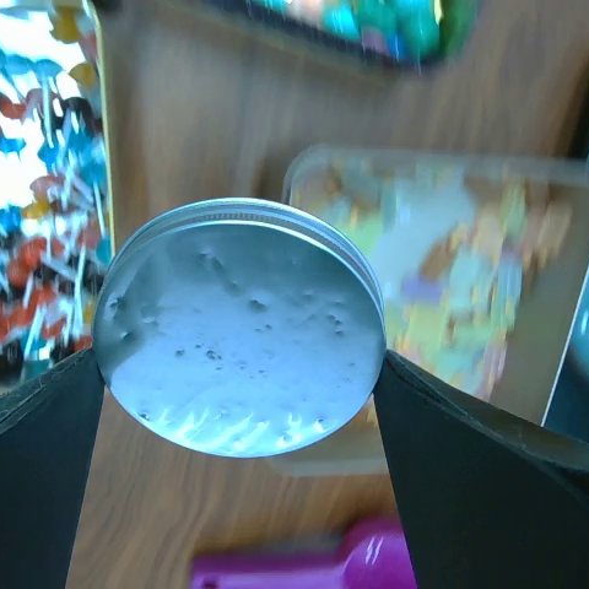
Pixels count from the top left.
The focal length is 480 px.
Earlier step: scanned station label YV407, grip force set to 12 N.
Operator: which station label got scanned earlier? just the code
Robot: YV407
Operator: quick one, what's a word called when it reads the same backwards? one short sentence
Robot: It's called a palindrome.
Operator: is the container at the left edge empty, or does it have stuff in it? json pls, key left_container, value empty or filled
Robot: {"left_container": "filled"}
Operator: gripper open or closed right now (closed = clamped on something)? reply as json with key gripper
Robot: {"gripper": "closed"}
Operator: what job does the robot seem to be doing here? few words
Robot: moving a round metal lid
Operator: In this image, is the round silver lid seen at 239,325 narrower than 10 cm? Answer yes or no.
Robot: yes
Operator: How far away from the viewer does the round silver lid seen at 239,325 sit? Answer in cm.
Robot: 12.7 cm
